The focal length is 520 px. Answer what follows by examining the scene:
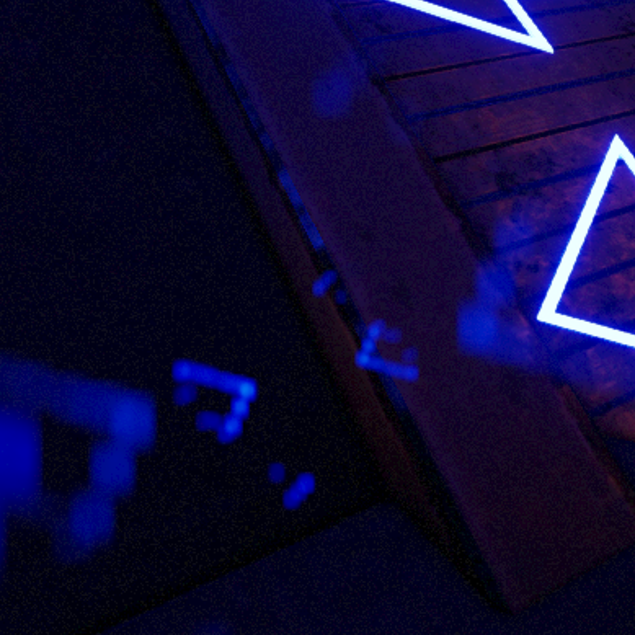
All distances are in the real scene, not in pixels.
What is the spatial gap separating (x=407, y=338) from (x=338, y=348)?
192 millimetres

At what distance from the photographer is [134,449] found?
46.5 inches

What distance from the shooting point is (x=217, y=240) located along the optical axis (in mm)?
1486

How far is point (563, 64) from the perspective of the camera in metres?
2.07

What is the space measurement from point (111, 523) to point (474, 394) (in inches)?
32.9

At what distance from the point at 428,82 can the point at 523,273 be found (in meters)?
0.77

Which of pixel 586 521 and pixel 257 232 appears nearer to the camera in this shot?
pixel 586 521

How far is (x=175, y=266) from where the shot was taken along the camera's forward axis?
1422 millimetres

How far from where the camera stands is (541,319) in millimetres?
1499

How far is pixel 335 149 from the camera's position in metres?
1.34

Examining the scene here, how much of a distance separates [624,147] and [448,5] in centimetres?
84

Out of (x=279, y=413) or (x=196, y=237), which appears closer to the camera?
(x=279, y=413)

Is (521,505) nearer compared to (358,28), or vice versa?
(521,505)

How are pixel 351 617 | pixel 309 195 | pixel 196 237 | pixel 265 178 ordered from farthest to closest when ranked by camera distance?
pixel 196 237 → pixel 265 178 → pixel 309 195 → pixel 351 617

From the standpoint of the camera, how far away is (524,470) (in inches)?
40.9

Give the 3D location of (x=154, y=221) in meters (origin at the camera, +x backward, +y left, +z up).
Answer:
(-1.48, 0.45, 0.26)

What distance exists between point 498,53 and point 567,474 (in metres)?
1.61

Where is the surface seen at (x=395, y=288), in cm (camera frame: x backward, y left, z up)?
(-119, -17, 6)

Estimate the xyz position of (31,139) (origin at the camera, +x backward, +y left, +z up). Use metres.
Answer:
(-1.52, 0.81, 0.49)

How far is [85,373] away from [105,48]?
109 centimetres

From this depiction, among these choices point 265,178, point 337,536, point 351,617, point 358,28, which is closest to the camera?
point 351,617

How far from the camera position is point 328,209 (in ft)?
4.11

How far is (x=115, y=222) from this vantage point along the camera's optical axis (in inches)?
57.1
